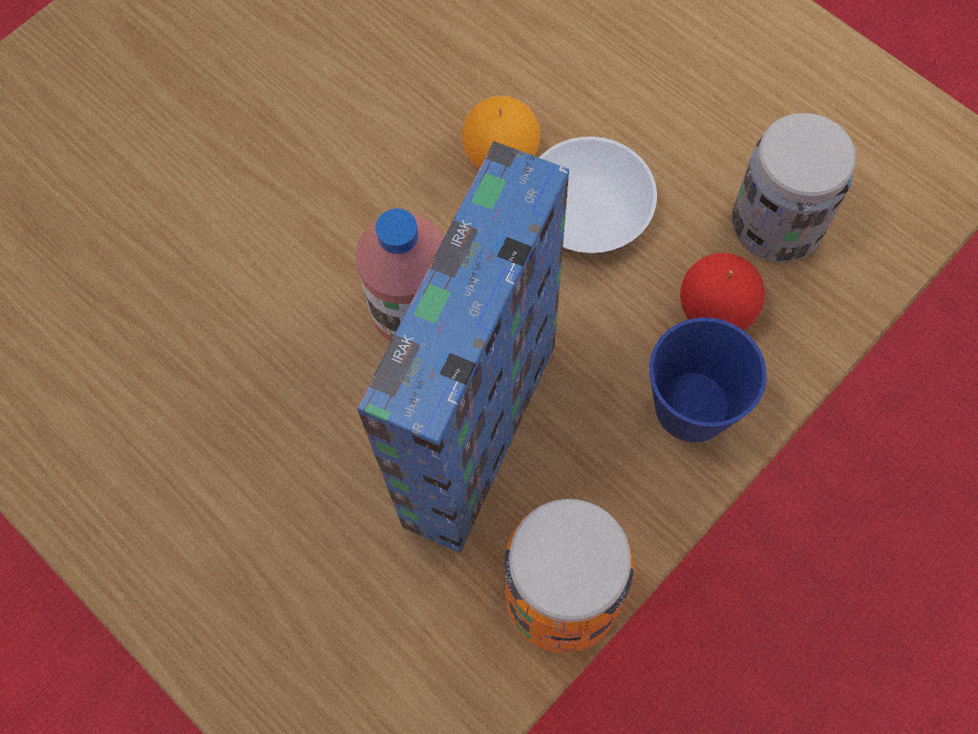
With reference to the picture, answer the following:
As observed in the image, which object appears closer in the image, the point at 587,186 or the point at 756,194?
the point at 756,194

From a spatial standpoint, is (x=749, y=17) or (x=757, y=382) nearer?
(x=757, y=382)

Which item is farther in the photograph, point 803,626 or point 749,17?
point 803,626

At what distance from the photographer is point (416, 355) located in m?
0.649

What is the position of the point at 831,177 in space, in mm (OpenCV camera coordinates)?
(257, -142, 873)

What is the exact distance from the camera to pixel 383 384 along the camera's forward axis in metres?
0.643

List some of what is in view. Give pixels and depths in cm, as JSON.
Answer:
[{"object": "box", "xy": [470, 347], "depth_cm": 65.0}, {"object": "bottle", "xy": [394, 264], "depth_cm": 84.9}]

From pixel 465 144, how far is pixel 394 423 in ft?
1.333

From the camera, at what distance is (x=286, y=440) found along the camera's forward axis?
92.6 cm

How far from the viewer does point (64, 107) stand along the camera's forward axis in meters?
1.044

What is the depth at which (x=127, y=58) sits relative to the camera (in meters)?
1.062

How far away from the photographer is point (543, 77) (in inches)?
41.14

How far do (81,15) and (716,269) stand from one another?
63.3cm

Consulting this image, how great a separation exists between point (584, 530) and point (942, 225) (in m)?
0.454

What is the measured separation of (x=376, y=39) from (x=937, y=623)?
47.76 inches

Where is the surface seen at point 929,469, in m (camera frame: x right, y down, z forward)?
(0.683, 0.159, 1.804)

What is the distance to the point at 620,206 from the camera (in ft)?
3.253

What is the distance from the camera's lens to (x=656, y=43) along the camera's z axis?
3.464 ft
